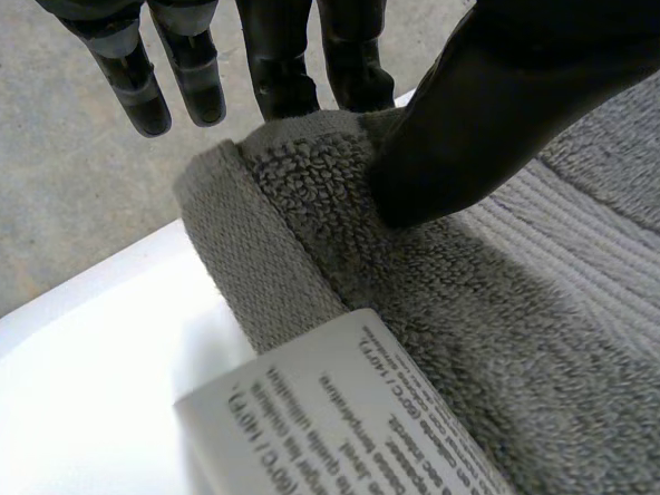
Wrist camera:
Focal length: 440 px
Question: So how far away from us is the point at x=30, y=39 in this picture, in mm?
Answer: The depth is 441 millimeters.

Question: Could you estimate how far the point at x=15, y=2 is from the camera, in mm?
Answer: The depth is 429 millimeters.

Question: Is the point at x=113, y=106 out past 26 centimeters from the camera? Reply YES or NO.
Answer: YES

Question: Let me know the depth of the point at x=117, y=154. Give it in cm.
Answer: Estimated at 50.0 centimeters.

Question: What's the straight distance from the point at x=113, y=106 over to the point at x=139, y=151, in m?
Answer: Straight line: 0.054 meters.

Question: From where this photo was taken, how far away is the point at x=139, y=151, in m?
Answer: The camera is 0.509 meters from the point at x=139, y=151.

